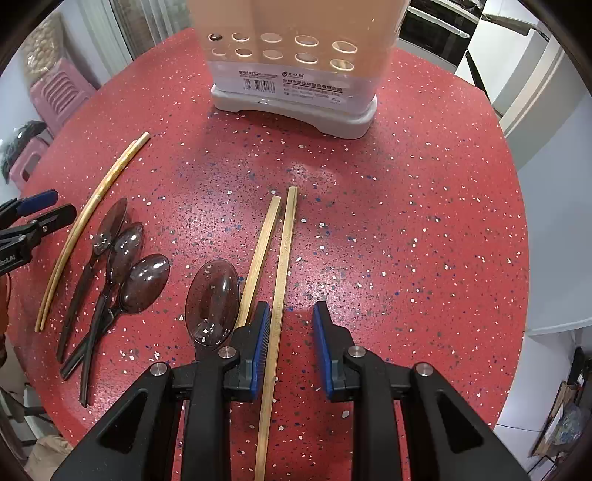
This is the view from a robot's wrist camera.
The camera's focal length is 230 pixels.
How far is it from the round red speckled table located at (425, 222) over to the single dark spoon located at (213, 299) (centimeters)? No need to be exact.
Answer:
Approx. 15 centimeters.
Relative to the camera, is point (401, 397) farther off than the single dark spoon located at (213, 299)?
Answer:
No.
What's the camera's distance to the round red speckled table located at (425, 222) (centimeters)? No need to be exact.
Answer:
Approx. 15 centimeters.
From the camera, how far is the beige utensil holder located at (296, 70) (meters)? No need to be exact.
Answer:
Approx. 0.12 meters.
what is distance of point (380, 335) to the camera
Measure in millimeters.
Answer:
Approx. 124 millimeters.
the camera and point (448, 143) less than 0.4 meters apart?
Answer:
Yes.
